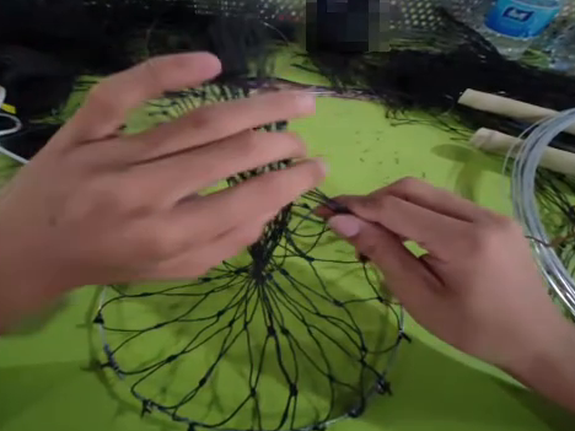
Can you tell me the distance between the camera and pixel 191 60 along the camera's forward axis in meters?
0.118

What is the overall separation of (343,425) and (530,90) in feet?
1.618

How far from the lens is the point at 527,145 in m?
0.361

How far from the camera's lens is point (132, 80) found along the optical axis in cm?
11.6

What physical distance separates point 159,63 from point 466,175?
0.335m

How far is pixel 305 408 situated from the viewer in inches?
9.18

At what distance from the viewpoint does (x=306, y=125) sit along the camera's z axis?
1.348ft

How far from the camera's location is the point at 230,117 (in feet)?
0.438

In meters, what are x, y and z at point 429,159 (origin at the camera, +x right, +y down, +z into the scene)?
(0.136, -0.075, 0.387)

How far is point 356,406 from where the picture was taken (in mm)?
230

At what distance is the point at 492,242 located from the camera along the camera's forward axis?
0.570 ft

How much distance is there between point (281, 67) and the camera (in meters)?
0.476

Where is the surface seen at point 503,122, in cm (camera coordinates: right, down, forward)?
(22.7, -13.4, 42.5)

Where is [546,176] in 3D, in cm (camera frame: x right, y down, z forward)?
(24.1, -5.1, 38.3)
